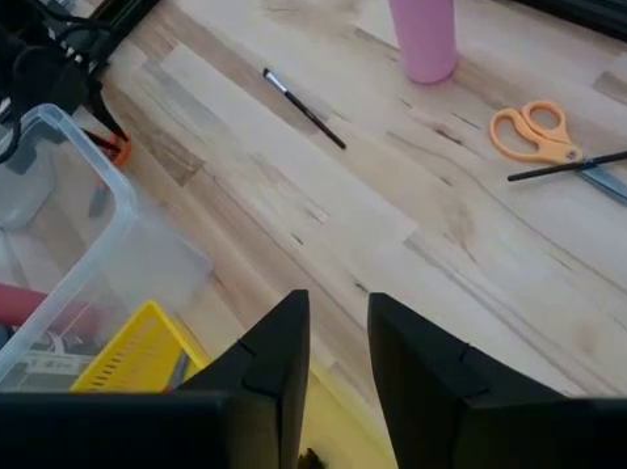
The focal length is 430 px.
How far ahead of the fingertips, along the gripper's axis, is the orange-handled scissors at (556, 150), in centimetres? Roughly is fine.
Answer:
Close to 25 centimetres.
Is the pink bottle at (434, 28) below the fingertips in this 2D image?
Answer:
No.
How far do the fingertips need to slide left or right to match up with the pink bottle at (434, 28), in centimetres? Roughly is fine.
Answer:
Around 10 centimetres to the right.
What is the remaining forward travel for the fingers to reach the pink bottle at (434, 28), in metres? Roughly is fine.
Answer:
0.29 metres ahead.
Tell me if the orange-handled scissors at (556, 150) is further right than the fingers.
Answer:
Yes.
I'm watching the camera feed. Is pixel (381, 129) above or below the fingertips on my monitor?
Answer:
In the image, pixel (381, 129) is above the fingertips.
